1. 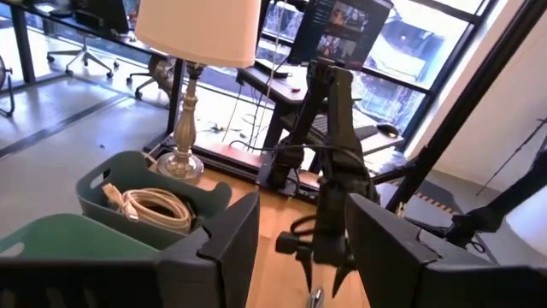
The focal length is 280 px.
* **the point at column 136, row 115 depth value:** 2.7 metres
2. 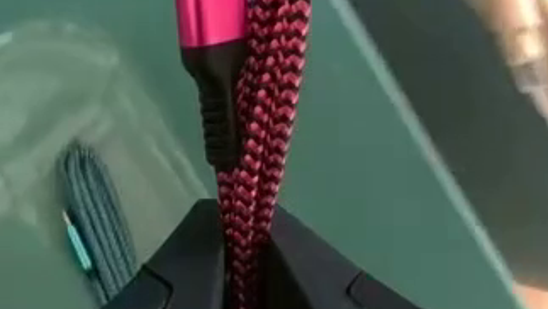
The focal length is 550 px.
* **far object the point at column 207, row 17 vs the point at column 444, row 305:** the point at column 444, row 305
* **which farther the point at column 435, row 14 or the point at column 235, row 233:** the point at column 435, row 14
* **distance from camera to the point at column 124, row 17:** 0.2 metres
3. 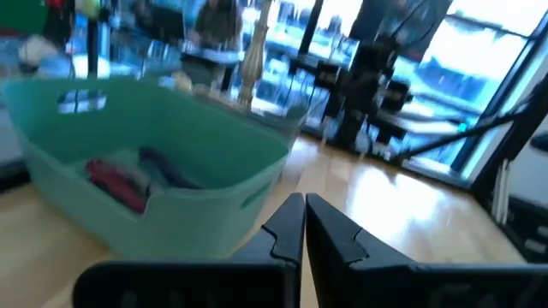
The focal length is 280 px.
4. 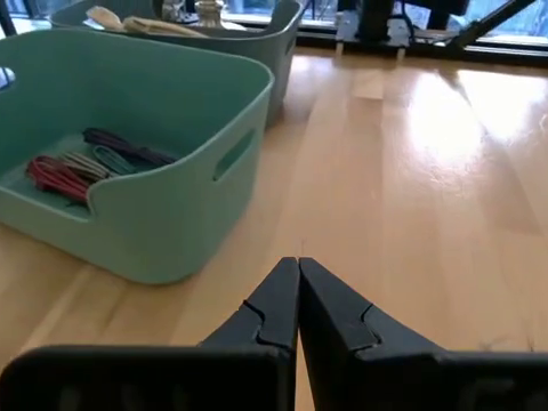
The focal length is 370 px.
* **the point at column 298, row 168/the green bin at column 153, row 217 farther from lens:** the point at column 298, row 168
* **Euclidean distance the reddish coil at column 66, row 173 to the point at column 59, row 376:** 0.4 metres
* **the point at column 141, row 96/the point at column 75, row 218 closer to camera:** the point at column 75, row 218
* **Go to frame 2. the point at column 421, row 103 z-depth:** 0.2 metres
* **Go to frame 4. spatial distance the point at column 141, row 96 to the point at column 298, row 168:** 0.2 metres
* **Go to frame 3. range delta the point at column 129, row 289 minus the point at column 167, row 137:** -0.4 metres
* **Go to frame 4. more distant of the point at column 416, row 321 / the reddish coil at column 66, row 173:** the reddish coil at column 66, row 173
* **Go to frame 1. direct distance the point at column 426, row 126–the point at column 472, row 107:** 3.2 metres
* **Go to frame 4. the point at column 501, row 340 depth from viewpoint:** 0.3 metres
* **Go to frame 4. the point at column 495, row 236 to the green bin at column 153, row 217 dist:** 0.3 metres
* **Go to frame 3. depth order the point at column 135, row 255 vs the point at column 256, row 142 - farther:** the point at column 256, row 142
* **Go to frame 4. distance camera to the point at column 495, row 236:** 0.3 metres
